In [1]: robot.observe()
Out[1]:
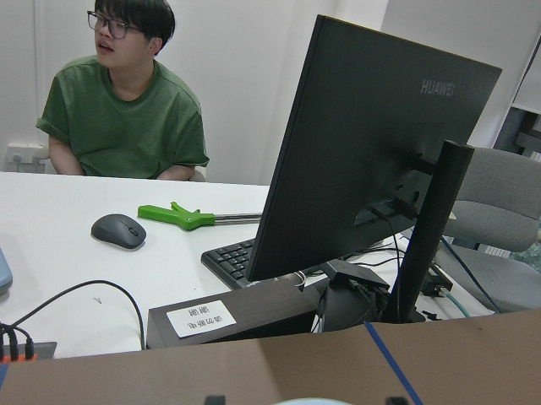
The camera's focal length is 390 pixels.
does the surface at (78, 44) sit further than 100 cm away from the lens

yes

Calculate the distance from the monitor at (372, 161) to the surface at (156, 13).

83.9 cm

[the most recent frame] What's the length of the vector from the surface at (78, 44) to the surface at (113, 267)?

162.7 cm

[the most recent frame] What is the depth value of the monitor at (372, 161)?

52.5 cm

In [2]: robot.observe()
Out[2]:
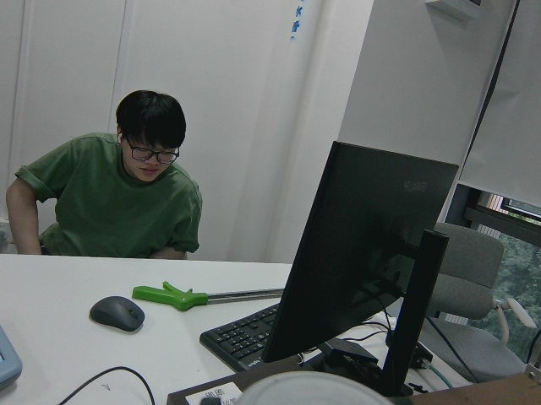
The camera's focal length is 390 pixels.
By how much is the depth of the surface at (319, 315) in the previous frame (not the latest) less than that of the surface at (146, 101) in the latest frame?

41.0 cm

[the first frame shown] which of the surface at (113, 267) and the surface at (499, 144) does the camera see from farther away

the surface at (499, 144)

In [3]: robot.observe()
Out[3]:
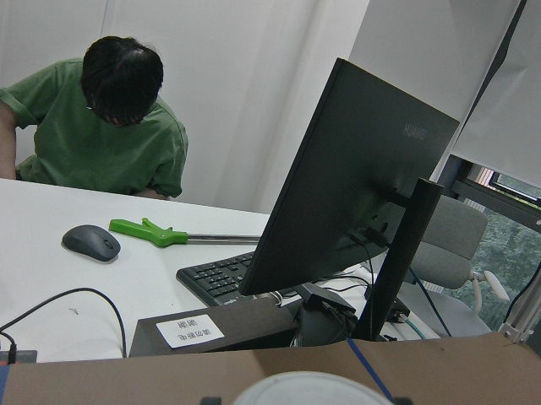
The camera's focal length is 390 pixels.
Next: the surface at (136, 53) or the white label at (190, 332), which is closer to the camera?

the white label at (190, 332)

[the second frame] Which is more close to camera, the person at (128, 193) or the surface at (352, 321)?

the surface at (352, 321)

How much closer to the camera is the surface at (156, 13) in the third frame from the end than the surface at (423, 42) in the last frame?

83.3 cm

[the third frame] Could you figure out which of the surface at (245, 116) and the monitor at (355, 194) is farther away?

the surface at (245, 116)

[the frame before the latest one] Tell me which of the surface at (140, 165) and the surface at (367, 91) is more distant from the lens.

the surface at (367, 91)

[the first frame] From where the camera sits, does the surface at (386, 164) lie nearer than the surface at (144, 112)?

yes

